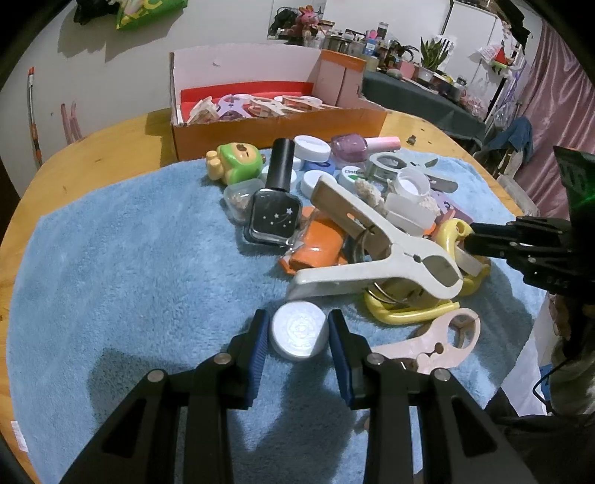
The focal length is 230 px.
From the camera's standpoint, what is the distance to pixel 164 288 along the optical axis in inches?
4.97

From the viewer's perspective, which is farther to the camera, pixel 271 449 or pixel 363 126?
pixel 363 126

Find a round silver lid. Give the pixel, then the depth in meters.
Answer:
(299, 330), 0.110 meters

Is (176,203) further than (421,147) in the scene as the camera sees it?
No

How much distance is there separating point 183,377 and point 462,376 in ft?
0.584

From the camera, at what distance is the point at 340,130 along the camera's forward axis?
24.5 cm

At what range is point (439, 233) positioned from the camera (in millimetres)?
160

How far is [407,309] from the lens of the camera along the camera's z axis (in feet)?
0.423

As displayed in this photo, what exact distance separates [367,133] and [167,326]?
31.8cm

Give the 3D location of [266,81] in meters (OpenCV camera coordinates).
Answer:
(-0.056, -0.321, 0.320)

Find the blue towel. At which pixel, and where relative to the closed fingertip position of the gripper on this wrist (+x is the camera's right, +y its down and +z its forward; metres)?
(129,261), offset (-0.120, -0.033, 0.001)

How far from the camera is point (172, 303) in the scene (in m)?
0.122

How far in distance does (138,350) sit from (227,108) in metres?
0.283

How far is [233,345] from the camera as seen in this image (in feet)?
0.292

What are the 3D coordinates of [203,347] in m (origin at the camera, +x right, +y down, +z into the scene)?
(-0.052, 0.049, 0.112)

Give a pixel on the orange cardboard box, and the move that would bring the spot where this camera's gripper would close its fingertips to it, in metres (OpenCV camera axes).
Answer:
(282, 127), offset (-0.015, -0.169, 0.075)

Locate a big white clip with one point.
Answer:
[376, 257]

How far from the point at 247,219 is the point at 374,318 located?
104 millimetres

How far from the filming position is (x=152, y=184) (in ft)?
0.567

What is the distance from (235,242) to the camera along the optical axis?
0.153 meters

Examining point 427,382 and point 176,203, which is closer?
point 427,382
